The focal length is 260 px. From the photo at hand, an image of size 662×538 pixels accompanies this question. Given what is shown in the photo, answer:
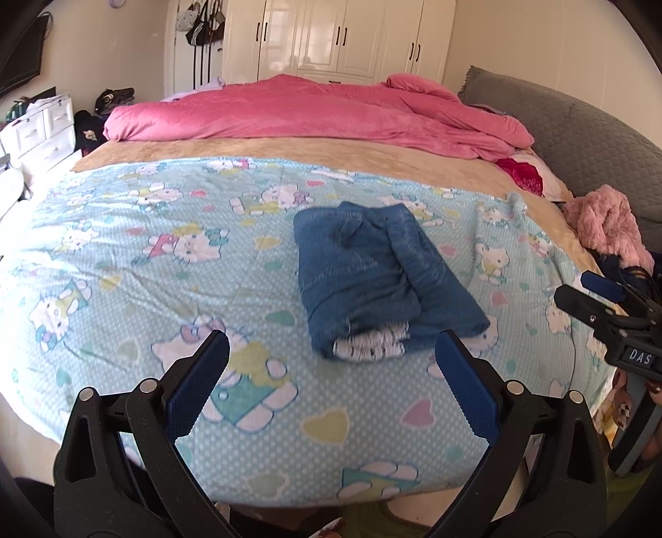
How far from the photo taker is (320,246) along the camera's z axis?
23.3 cm

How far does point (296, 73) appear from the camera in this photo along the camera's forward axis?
2.052 meters

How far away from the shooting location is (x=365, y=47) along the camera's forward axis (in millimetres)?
1899

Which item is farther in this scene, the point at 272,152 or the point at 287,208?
the point at 272,152

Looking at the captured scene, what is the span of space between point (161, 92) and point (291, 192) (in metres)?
3.444

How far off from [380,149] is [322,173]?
326 mm

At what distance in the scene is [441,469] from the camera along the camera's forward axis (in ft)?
0.496

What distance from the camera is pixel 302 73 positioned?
6.751 ft

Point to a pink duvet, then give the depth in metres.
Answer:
(310, 111), 0.696 metres

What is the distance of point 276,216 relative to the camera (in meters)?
0.366

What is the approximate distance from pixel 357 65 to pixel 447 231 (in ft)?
8.521

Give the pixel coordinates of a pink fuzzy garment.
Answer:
(608, 224)

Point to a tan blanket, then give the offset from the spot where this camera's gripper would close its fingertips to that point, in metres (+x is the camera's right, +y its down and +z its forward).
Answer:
(289, 146), offset (-0.109, -0.346, 0.486)

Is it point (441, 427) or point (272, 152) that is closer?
point (441, 427)

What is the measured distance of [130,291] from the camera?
22.3 centimetres

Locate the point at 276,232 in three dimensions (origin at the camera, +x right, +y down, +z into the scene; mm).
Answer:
(-74, -43, 338)

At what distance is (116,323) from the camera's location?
7.49 inches

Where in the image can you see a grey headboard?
(579, 124)

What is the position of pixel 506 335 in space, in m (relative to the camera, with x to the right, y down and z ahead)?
(0.206, 0.083, 0.239)

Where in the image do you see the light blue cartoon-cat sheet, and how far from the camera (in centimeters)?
(144, 289), 22.9 centimeters

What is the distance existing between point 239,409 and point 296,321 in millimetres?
100

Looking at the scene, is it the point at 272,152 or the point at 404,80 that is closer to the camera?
the point at 272,152
